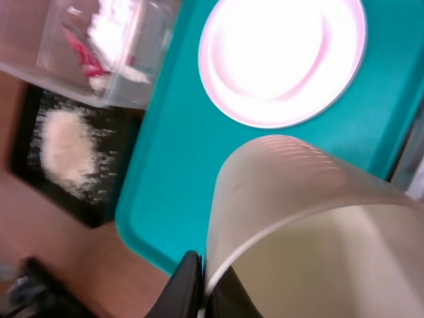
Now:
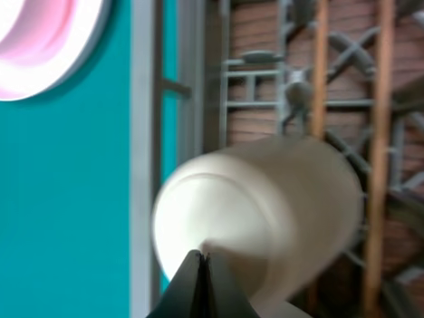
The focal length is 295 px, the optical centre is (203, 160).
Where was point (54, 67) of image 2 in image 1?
[286, 112]
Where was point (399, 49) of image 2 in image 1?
out of view
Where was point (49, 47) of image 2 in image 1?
[286, 97]
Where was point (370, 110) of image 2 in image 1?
out of view
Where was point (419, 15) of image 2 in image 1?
out of view
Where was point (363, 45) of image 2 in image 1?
out of view
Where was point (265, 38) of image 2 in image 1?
out of view
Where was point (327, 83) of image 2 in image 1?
out of view
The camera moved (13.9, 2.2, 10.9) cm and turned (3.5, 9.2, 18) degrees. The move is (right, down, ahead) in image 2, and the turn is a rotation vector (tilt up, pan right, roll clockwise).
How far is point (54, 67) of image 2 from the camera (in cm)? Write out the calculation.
In image 1: (286, 112)
Lens distortion: small
Corrected for the turn = (286, 112) rotated by (-3.5, -9.2, -18) degrees = (222, 116)
Parallax in x = 222 − 54 = 168 px
Pixels from centre = 222 − 203 = 19 px
Depth = (focal length × move right − pixels from centre × move ahead) / parallax = (295 × 13.9 − 19 × 10.9) / 168 = (4100.5 − 207.1) / 168 = 3893.4 / 168 = 23.2 cm
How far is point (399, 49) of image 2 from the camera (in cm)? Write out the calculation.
In image 1: out of view, so can't triangulate
Depth ≈ 17.0 cm
